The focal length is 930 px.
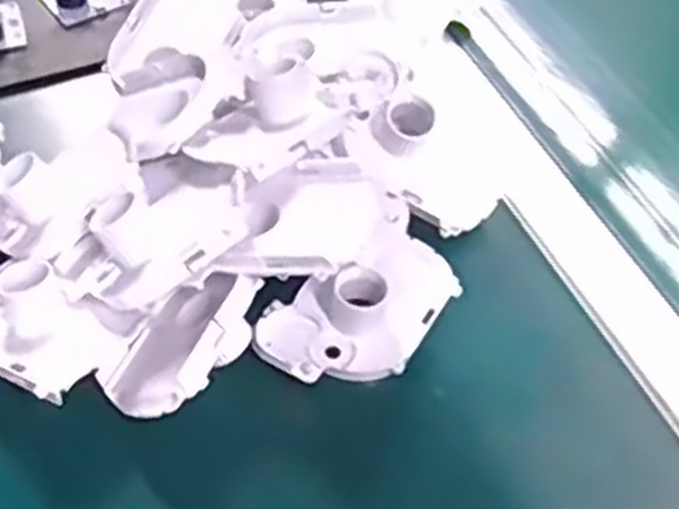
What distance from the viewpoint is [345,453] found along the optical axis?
41.6cm

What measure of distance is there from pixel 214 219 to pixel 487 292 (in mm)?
154

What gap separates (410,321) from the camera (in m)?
0.454

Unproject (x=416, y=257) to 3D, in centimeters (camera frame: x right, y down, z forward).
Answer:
(3.9, 0.1, 47.2)

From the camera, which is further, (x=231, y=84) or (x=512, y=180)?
(x=512, y=180)

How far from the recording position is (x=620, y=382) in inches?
18.45

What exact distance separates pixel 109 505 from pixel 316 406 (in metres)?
0.102

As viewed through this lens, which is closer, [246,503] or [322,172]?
[246,503]

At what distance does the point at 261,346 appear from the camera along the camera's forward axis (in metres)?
0.437

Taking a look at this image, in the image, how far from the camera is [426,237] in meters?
0.486

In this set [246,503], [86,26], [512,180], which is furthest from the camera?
[86,26]

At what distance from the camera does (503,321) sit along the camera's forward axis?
478 mm

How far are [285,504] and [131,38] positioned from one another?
0.960ft

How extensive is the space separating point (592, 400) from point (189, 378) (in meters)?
0.202

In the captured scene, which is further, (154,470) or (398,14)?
(398,14)

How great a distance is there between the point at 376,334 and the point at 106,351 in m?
0.127

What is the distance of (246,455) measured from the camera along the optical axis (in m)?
0.411

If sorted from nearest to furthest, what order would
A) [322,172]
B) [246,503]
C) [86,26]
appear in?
[246,503]
[322,172]
[86,26]

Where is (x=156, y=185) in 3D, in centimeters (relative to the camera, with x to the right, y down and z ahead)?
(-9.2, -3.5, 46.3)

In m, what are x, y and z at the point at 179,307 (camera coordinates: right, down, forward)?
(-0.076, 0.025, 0.439)

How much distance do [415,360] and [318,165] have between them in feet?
0.347

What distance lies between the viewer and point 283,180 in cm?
44.5

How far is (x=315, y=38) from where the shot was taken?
0.533m
